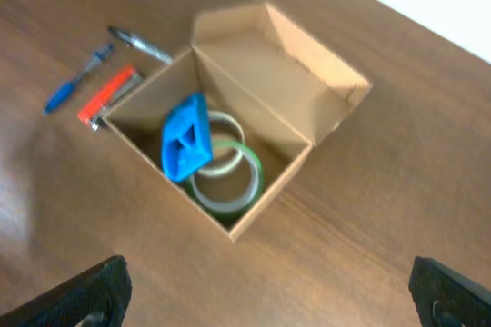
* **the white tape roll at (217,116) left or right of hand:** left
* **end effector to the white tape roll at (217,116) axial (mm):** 338
* **L/R of the blue block at (187,153) w.r.t. gripper:** left
* **the blue block at (187,153) camera depth (mm):** 330
